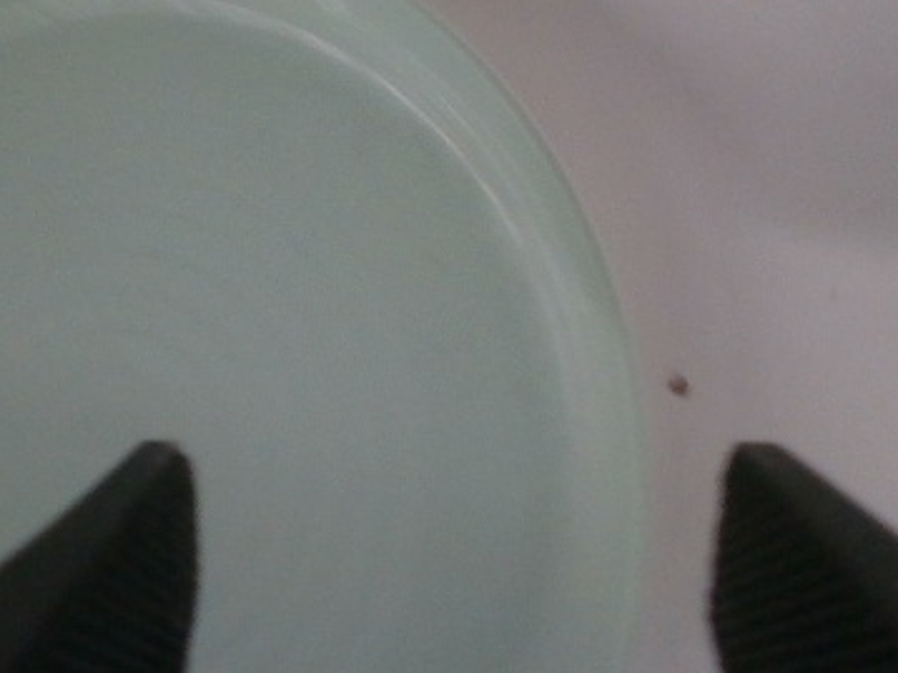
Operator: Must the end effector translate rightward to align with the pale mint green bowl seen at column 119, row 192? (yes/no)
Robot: no
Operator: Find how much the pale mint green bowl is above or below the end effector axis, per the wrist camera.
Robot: up: 0.3 inches
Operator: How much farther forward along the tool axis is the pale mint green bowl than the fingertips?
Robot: 3.6 inches
